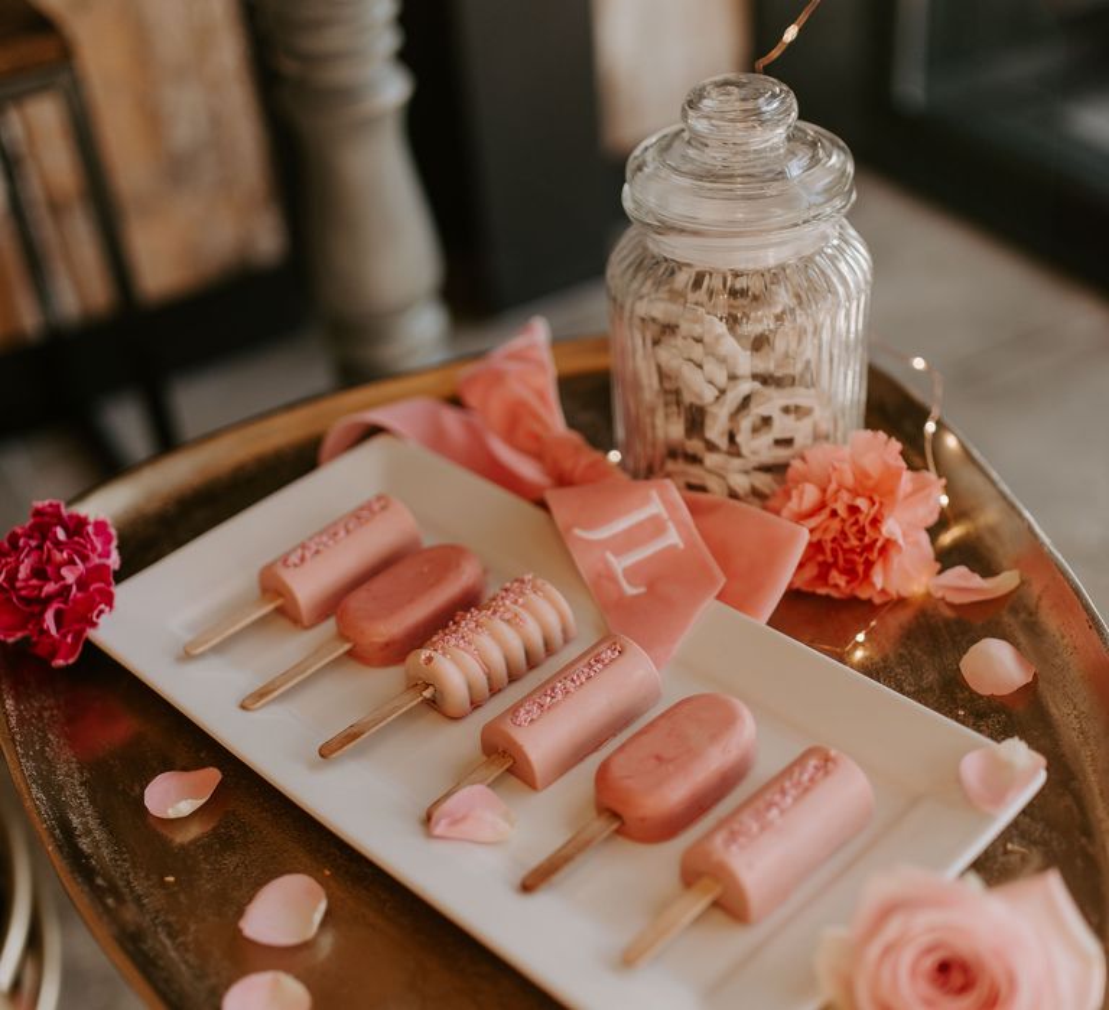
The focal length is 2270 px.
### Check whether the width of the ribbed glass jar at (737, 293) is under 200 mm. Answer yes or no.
Yes.

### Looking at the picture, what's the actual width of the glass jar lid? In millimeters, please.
It measures about 87 mm.

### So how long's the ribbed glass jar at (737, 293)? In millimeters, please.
My estimate is 167 mm.

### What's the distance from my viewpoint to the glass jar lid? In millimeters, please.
Somewhere near 883 mm.

